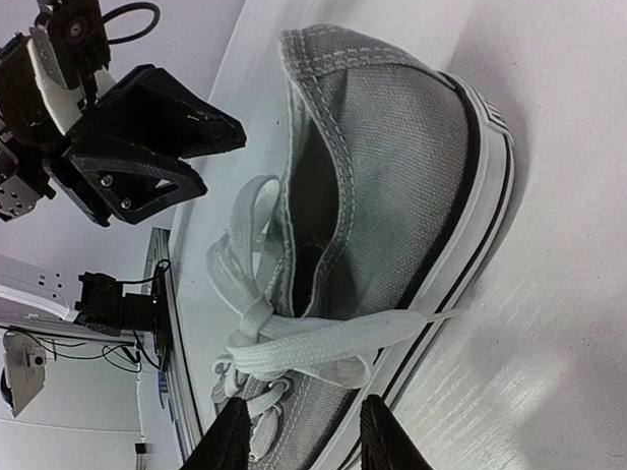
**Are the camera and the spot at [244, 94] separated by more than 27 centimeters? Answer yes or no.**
Yes.

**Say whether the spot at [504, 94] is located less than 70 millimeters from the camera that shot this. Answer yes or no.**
No.

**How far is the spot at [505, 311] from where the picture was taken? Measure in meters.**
0.100 meters.

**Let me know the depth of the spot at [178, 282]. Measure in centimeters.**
52.4 centimeters.

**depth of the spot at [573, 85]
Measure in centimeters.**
8.4 centimeters.

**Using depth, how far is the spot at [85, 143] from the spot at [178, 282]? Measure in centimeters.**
39.3 centimeters.

